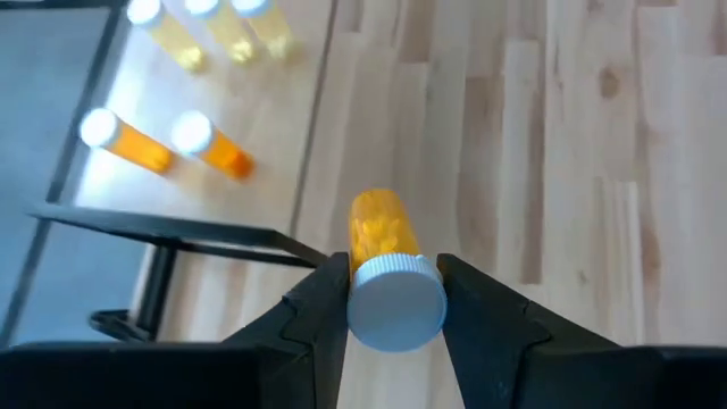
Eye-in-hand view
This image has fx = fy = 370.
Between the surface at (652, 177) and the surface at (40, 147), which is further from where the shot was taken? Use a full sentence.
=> Between the surface at (40, 147) and the surface at (652, 177), the one lying at greater depth is the surface at (40, 147).
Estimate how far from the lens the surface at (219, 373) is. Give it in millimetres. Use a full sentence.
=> Seen from the camera, the surface at (219, 373) lies at a depth of 34 millimeters.
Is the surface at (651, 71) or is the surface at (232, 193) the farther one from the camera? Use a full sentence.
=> Of the surface at (651, 71) and the surface at (232, 193), the one farther from the camera is the surface at (651, 71).
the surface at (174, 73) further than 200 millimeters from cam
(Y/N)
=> Y
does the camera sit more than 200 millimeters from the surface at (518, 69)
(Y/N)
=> Y
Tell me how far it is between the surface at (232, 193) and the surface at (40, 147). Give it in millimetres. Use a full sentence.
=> The actual distance between the surface at (232, 193) and the surface at (40, 147) is close to 1909 millimeters.
